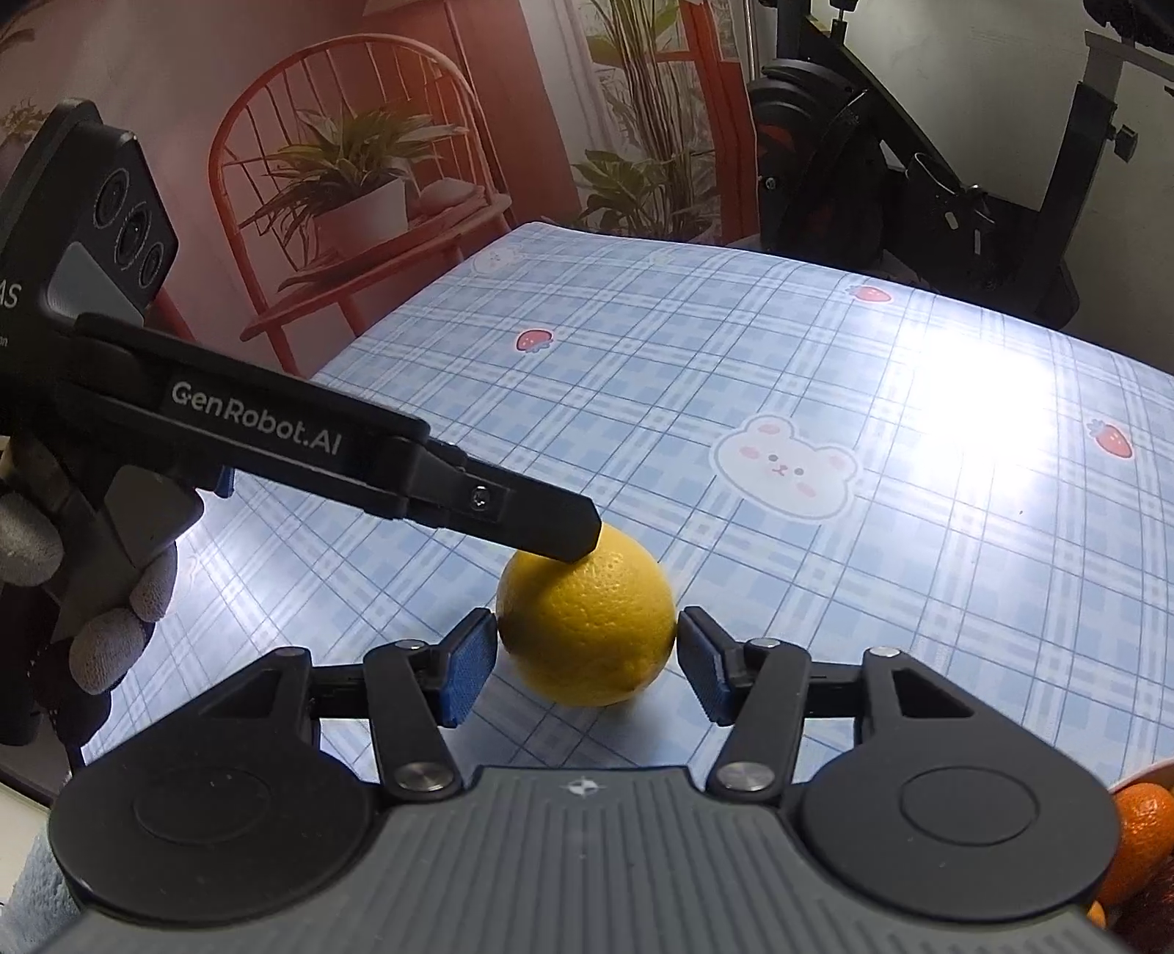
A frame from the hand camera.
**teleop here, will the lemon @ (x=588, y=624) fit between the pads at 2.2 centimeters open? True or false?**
false

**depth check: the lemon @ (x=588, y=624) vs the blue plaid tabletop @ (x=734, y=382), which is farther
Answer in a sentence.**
The blue plaid tabletop sits farther back.

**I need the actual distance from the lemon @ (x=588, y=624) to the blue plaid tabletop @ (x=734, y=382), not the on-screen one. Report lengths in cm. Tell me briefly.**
About 18.2 centimeters apart.

